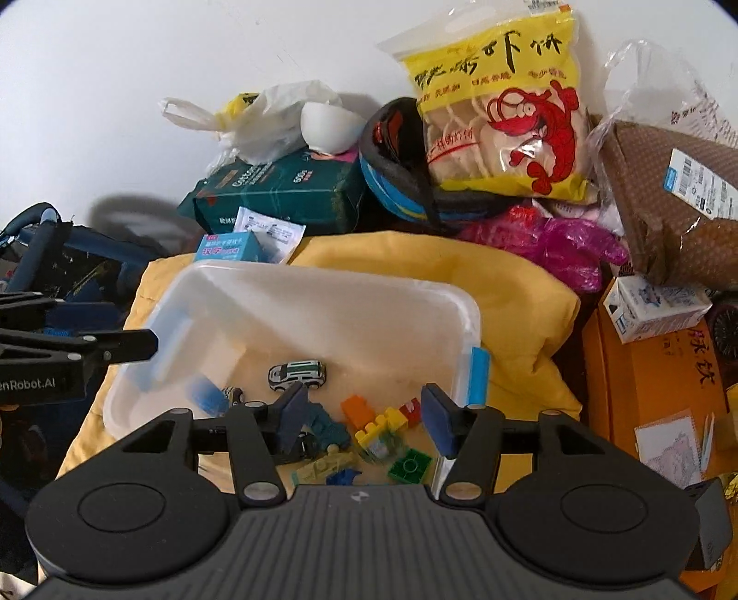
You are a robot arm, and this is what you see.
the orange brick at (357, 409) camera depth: 32.5 centimeters
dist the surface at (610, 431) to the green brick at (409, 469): 19.3 centimeters
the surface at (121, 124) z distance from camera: 58.4 centimeters
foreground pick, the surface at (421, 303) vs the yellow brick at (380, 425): The surface at (421, 303)
